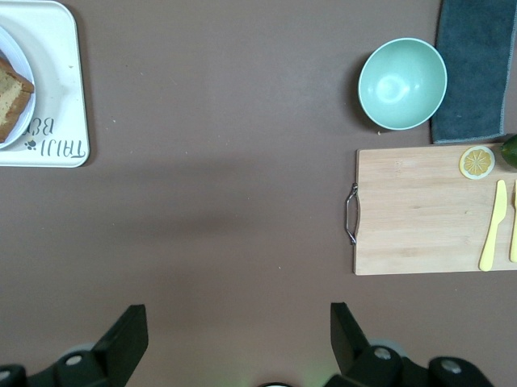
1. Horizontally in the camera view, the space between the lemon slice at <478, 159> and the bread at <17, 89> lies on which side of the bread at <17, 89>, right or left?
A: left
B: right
B: right
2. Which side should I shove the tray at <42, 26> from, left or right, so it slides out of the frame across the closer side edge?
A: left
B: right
B: right
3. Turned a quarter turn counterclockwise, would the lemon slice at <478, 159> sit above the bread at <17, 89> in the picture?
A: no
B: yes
B: yes
